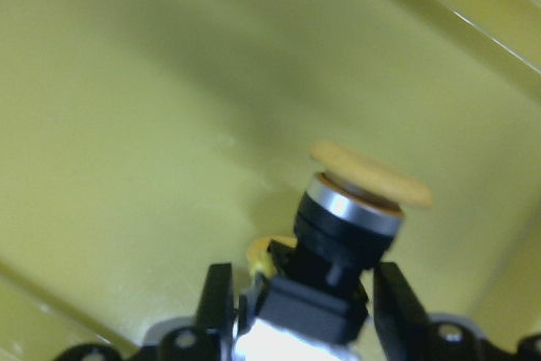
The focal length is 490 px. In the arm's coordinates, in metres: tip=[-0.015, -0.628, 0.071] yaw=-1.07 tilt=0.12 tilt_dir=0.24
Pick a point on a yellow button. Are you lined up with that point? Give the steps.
Yellow button: pixel (348, 226)
Where the gripper would land: (302, 291)
Gap right in the picture ≈ 0.012 m
Gap up in the picture ≈ 0.026 m
Picture right, in the arm's axes = (cos(yaw), sin(yaw)) = (cos(-1.07), sin(-1.07)) = (0.480, -0.877)
Picture up, in the arm's axes = (-sin(yaw), cos(yaw)) = (0.877, 0.480)
Move = gap right × picture right + gap up × picture up = 0.012 × (0.480, -0.877) + 0.026 × (0.877, 0.480) = (0.029, 0.002) m
New position = tip + move = (-0.015, -0.628) + (0.029, 0.002) = (0.014, -0.626) m
Distance to move = √(0.029² + 0.002²) = 0.029 m
Lined up (within 0.02 m)? 0.029 ≥ 0.02, so no
